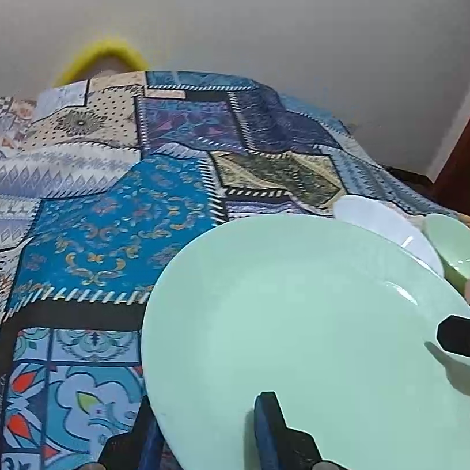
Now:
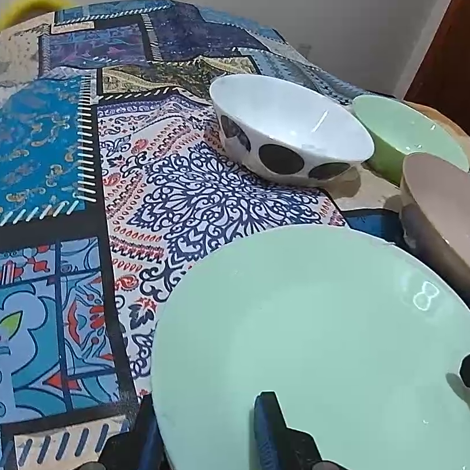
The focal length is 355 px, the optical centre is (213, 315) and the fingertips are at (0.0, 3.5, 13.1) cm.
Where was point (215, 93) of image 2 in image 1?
[335, 212]
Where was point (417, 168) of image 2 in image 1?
out of view
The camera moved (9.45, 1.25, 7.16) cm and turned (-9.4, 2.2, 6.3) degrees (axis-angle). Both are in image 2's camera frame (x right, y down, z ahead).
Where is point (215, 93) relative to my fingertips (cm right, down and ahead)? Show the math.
Match in image 1: (335, 212)
Lens distortion: too large to triangulate
Depth ≈ 24.3 cm
Right of the camera ≈ 0.2 cm
Down from the camera ≈ -17.7 cm
From the fingertips = (right, down, depth) − fingertips = (0.2, -17.7, 24.3) − (0.0, 3.5, 13.1) = (0.2, -21.2, 11.2) cm
Between the fingers? no
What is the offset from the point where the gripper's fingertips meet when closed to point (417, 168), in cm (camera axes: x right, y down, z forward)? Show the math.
Match in image 1: out of view, so can't triangulate
Depth ≈ 23.2 cm
Right of the camera ≈ 16.3 cm
Down from the camera ≈ -11.8 cm
From the fingertips = (right, down, depth) − fingertips = (16.3, -11.8, 23.2) − (0.0, 3.5, 13.1) = (16.3, -15.3, 10.1) cm
Between the fingers? no
